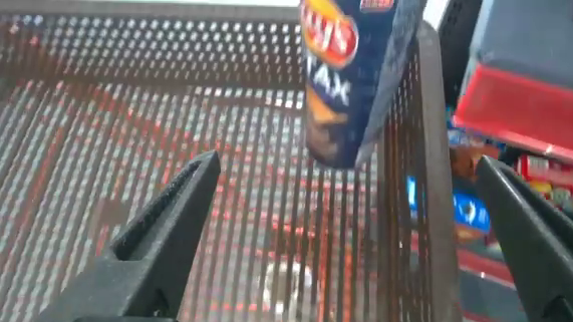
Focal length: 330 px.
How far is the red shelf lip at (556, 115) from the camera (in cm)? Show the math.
True size ≈ 4.2 cm
Edge pixels: (546, 153), (564, 88)
Size in the image = √((564 − 546)² + (153 − 88)²) = 67 px
Distance = focal length × true size / size in the image = 330 × 4.2 / 67 = 20.7 cm
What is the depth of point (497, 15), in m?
0.216
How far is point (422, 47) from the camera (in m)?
0.260
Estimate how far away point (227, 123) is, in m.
0.322
